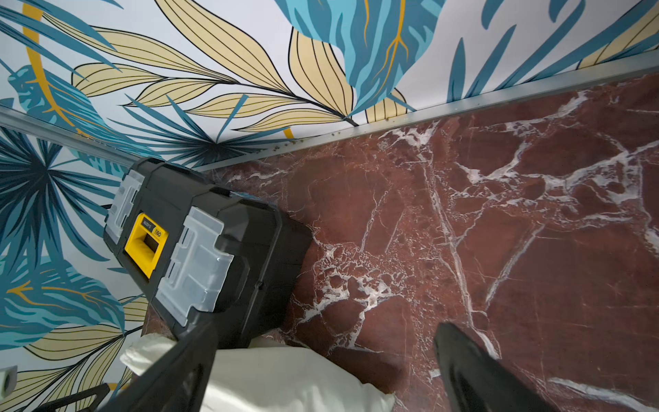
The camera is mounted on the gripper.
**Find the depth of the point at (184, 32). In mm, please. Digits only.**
315

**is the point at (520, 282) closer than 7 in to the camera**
No.

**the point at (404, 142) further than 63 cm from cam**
No.

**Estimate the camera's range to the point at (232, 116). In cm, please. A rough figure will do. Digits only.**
48

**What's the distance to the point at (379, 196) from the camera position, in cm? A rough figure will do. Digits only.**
40

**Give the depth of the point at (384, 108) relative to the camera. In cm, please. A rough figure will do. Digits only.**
43

